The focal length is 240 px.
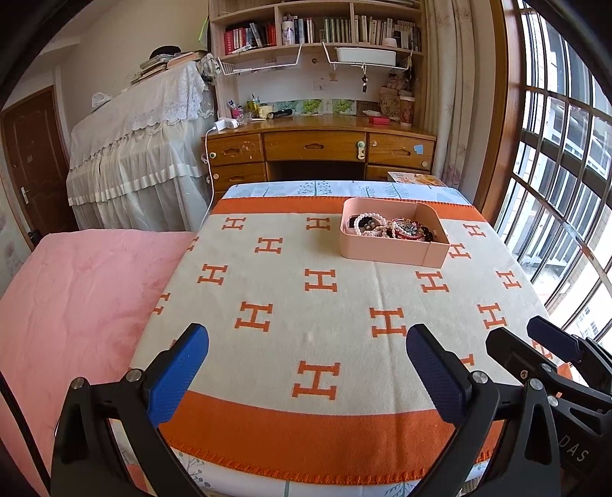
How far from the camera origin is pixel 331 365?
24.3 cm

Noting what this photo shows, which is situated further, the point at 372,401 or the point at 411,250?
the point at 411,250

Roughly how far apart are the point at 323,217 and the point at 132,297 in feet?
1.73

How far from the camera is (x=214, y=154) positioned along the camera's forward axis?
3.547 ft

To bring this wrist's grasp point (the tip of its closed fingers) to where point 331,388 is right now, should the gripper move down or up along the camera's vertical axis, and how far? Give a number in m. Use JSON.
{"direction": "down", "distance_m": 0.102}

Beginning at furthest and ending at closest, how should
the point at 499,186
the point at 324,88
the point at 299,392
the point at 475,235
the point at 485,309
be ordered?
the point at 324,88 → the point at 499,186 → the point at 475,235 → the point at 485,309 → the point at 299,392

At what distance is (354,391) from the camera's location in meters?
0.22

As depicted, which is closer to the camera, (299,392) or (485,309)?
(299,392)

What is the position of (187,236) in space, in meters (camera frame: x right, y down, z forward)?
(-0.380, -0.074, 0.698)

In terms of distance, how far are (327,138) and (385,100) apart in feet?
1.88

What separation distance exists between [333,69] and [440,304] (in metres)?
1.52

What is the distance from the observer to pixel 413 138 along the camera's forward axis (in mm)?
904

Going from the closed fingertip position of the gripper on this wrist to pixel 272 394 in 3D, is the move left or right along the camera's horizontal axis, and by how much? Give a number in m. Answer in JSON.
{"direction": "left", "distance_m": 0.034}

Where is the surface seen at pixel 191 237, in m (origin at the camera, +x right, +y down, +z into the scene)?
(-0.368, -0.073, 0.701)

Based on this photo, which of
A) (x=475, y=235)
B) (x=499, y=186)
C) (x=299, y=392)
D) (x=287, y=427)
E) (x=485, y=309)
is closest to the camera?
(x=287, y=427)

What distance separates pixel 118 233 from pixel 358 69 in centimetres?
159.4

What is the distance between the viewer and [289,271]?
36.0 cm

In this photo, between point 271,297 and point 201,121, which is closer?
point 271,297

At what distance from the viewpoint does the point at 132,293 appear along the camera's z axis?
1.661ft

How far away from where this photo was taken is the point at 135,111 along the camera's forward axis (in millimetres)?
969

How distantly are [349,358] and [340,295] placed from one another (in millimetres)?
94

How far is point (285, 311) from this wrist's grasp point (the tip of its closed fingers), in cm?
17.8

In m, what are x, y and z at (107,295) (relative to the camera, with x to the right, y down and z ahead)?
(-0.571, 0.105, 0.499)

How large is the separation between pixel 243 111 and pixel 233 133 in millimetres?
458

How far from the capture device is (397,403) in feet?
0.66

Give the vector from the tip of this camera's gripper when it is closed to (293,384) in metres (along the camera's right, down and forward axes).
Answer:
(-0.012, 0.100, 0.098)

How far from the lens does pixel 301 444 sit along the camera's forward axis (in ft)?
0.58
